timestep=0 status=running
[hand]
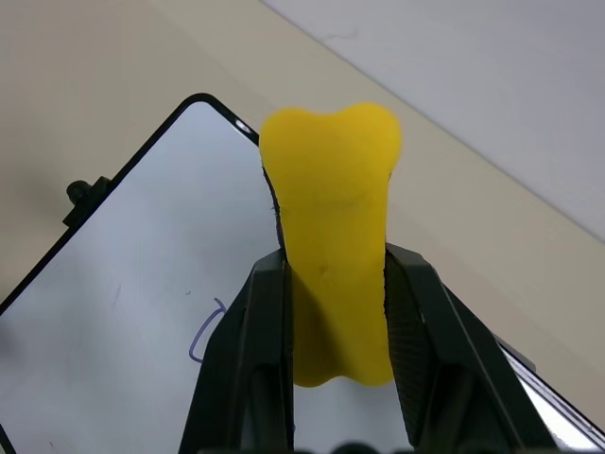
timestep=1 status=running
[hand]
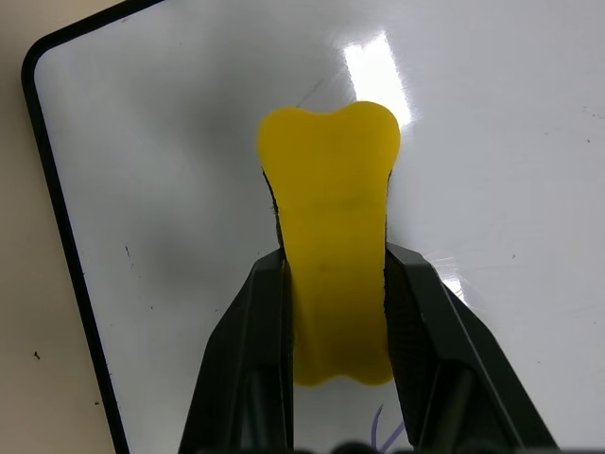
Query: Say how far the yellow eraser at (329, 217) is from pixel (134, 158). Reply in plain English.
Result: In the real scene, the yellow eraser at (329, 217) and pixel (134, 158) are separated by 6.6 cm, point to point.
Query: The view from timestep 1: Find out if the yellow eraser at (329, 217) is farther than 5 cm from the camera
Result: yes
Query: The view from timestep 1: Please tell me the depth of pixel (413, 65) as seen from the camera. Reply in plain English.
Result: From where the picture was taken, pixel (413, 65) is about 10.0 cm away.
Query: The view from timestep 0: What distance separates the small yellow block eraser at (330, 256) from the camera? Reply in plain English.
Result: From where the picture was taken, the small yellow block eraser at (330, 256) is about 8.4 cm away.
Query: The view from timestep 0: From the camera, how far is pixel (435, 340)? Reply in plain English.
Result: From the lens, pixel (435, 340) is about 6.4 cm away.
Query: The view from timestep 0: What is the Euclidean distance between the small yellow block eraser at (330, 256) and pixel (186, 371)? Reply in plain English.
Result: The straight-line distance between the small yellow block eraser at (330, 256) and pixel (186, 371) is 11.6 cm.
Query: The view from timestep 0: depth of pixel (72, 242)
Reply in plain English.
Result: The depth of pixel (72, 242) is 18.9 cm.
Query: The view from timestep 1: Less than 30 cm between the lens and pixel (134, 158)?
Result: yes
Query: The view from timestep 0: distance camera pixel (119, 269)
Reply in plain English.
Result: By my estimate, pixel (119, 269) is 18.1 cm from the camera.
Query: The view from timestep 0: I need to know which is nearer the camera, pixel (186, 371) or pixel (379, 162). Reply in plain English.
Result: Comparing pixel (186, 371) with pixel (379, 162), the nearer to the camera is pixel (379, 162).
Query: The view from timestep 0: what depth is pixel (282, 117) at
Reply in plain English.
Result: The estimated depth of pixel (282, 117) from the camera is 8.2 cm.
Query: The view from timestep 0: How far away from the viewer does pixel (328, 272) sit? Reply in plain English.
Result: The camera is separated from pixel (328, 272) by 8.5 cm.
